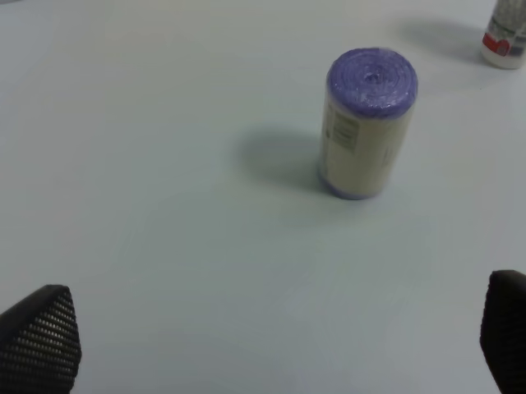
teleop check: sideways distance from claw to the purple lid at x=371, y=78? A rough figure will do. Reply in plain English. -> The sideways correction needed to align the end effector with the purple lid at x=371, y=78 is 7 cm to the right.
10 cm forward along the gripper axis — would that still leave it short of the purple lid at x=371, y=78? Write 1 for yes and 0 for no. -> 1
